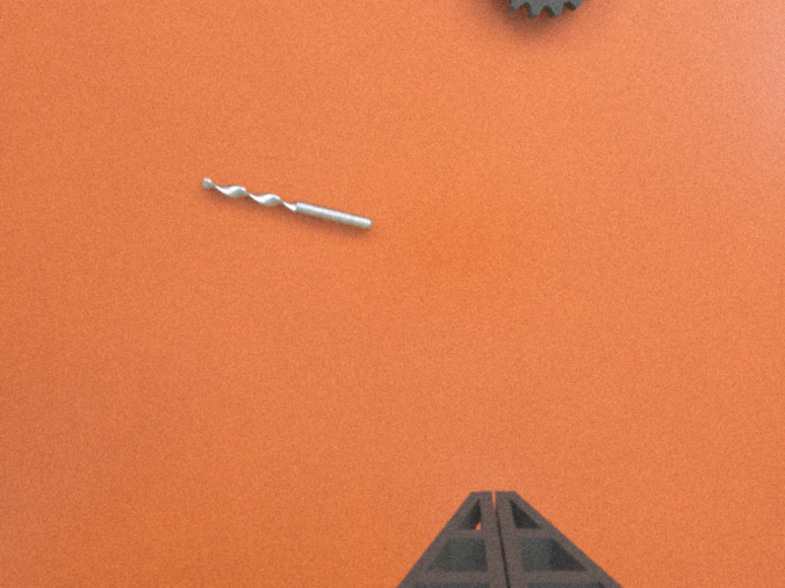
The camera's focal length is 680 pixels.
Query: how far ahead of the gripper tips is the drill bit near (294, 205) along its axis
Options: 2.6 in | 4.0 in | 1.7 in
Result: 4.0 in
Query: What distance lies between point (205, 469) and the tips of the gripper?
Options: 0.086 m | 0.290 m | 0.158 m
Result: 0.158 m
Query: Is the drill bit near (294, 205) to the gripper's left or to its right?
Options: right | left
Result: left
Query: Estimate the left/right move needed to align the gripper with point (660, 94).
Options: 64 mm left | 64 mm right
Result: 64 mm right
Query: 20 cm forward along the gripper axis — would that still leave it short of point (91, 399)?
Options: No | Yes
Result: No
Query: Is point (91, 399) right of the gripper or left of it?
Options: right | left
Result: left
